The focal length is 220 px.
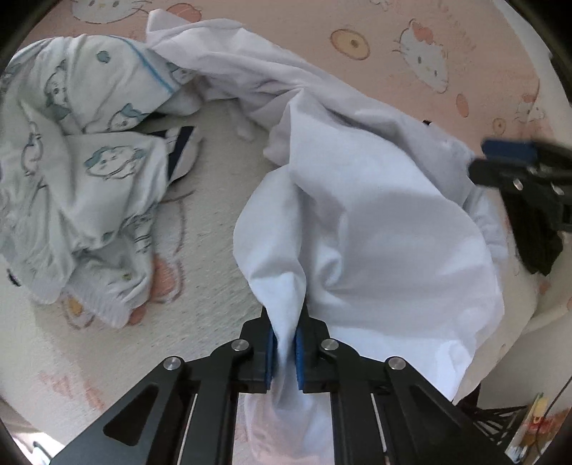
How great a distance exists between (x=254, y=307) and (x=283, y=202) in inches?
3.07

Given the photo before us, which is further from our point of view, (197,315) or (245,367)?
(197,315)

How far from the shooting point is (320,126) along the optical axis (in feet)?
0.36

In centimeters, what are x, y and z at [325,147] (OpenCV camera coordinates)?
(2.1, -4.9, 10.6)

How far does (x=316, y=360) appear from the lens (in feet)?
0.23

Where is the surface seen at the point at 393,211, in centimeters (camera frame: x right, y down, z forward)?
(5.4, -1.5, 10.0)

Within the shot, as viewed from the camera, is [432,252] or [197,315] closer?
[432,252]

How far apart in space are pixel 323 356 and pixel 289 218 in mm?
66

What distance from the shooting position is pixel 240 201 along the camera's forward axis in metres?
0.16

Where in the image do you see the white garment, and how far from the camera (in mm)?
(358, 221), 102 mm

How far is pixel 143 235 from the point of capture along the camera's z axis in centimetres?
13.1

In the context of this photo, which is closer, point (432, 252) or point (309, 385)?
point (309, 385)

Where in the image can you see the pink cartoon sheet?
(358, 21)

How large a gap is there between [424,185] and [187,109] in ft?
0.67

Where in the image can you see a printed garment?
[71, 161]

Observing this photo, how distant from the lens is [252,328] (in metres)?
0.09

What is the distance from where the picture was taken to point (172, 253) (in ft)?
0.47

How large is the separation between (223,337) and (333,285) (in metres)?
0.09

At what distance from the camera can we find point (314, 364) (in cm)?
6.9

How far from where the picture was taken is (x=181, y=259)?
14.5cm
